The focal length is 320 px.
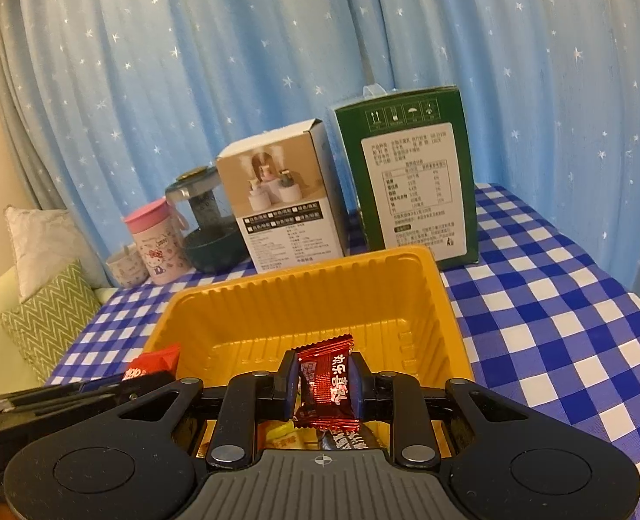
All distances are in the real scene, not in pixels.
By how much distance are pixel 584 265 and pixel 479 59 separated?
43.5 centimetres

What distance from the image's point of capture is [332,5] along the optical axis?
45.0 cm

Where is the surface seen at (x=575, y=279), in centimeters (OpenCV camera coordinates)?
(27.5, 1.5, 27.2)

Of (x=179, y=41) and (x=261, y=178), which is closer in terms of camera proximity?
(x=261, y=178)

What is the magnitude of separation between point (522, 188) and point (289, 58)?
56.8 centimetres

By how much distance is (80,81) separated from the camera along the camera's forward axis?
0.705 meters

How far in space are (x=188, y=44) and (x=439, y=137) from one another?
0.654 meters

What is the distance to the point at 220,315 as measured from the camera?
33.1cm

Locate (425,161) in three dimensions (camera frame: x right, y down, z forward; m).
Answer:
(0.103, -0.098, 0.300)

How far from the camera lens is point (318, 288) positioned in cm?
30.4

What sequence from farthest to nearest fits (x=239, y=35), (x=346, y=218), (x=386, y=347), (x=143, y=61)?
(x=143, y=61)
(x=239, y=35)
(x=346, y=218)
(x=386, y=347)

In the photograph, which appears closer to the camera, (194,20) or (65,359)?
(65,359)

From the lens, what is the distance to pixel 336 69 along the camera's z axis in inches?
19.64

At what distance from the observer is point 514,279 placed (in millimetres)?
306

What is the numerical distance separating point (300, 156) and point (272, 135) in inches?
2.40

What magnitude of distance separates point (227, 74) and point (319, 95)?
0.261m

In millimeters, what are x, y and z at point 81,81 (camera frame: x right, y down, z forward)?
(-747, -581, 704)

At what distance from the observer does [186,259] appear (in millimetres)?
571

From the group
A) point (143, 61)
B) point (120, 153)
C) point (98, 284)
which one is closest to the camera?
point (143, 61)

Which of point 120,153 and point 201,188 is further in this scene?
point 120,153

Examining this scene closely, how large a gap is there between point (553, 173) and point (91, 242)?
1.529m

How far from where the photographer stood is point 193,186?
0.474m

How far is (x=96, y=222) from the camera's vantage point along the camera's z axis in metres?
1.035
